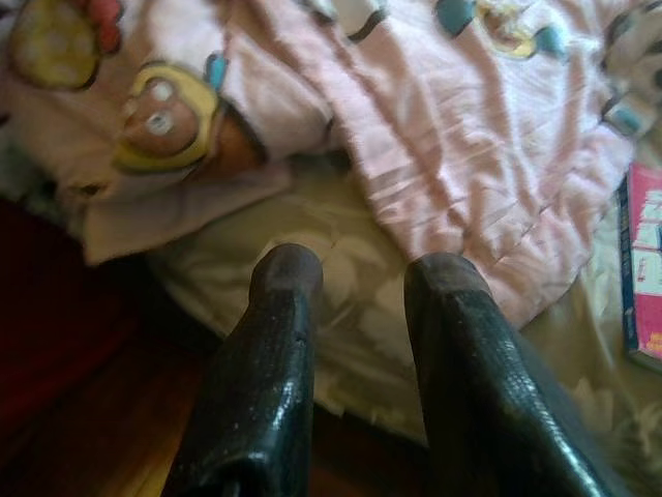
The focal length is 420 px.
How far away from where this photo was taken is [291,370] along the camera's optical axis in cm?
6.0

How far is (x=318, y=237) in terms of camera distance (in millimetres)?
327

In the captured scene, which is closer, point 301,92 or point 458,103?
point 301,92

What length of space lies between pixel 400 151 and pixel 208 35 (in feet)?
0.520

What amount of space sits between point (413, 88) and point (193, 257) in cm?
23.2

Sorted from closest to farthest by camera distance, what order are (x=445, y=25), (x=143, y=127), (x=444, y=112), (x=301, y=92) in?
1. (x=143, y=127)
2. (x=301, y=92)
3. (x=444, y=112)
4. (x=445, y=25)

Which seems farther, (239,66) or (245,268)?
(245,268)

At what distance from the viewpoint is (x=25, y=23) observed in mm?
282

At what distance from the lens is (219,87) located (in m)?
0.270

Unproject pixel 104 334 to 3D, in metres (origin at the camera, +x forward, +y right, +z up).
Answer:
(0.660, -0.361, -0.134)

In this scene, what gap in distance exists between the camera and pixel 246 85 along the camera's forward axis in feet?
0.915

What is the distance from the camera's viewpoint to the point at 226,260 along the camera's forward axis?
0.353 metres

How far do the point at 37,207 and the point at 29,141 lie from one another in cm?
7.9

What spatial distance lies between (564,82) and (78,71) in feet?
1.376

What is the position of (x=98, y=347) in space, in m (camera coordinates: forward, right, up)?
(0.658, -0.370, -0.153)

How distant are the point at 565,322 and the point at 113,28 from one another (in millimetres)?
373

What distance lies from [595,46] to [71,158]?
1.670 ft

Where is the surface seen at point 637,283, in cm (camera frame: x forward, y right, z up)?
(32.1, 23.5, -2.5)

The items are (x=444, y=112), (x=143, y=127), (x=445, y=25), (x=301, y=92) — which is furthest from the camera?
(x=445, y=25)

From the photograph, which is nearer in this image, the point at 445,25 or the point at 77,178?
the point at 77,178

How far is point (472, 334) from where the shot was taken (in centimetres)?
6.5

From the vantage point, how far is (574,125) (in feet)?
1.255

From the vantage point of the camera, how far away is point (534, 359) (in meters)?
0.061
